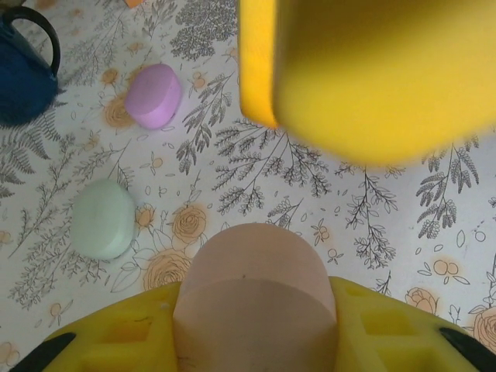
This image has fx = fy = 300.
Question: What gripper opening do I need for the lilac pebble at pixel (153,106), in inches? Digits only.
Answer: 1.8

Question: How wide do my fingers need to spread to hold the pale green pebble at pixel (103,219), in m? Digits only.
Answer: 0.044

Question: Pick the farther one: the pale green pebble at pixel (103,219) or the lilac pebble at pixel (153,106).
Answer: lilac pebble

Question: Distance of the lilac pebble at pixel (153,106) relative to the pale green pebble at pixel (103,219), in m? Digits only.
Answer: 0.101

